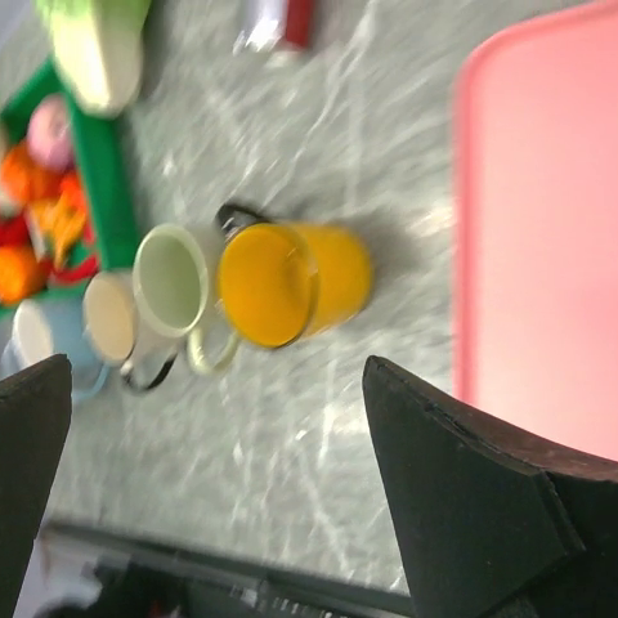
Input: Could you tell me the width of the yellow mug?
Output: ~11.6 centimeters
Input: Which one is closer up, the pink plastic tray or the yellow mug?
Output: the pink plastic tray
